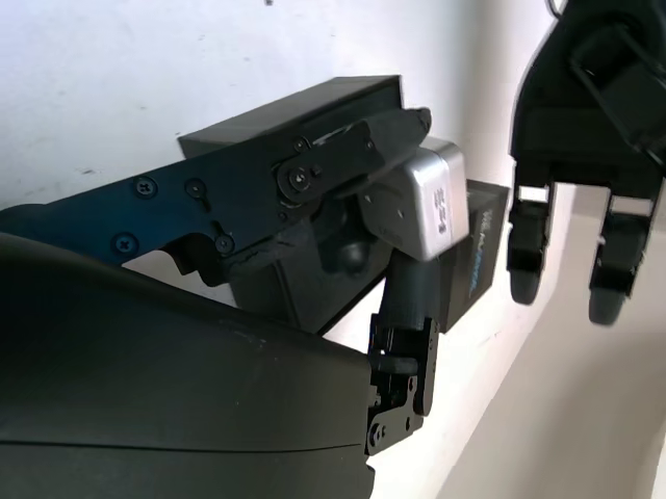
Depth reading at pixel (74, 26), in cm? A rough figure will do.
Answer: 11 centimetres
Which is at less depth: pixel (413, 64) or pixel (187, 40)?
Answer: Pixel (187, 40)
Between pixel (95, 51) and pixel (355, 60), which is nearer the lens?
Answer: Pixel (95, 51)
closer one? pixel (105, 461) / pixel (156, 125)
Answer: Pixel (105, 461)
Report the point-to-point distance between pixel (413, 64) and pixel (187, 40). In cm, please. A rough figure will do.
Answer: 13 centimetres
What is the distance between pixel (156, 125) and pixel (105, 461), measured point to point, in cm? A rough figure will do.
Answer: 11 centimetres
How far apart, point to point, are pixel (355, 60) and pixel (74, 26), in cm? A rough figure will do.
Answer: 12 centimetres
